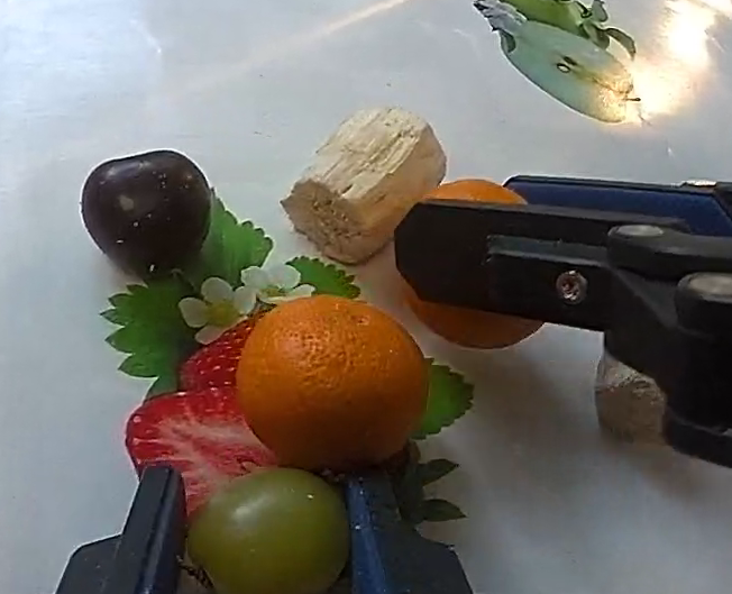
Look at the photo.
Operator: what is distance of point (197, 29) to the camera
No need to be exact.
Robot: 21 cm
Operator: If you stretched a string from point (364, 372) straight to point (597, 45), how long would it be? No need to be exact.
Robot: 21 cm
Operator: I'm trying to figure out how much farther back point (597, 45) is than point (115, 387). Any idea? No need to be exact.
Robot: 13 cm
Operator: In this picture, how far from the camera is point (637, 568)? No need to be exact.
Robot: 14 cm
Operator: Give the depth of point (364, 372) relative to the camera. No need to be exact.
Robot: 12 cm
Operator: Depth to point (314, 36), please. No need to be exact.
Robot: 22 cm
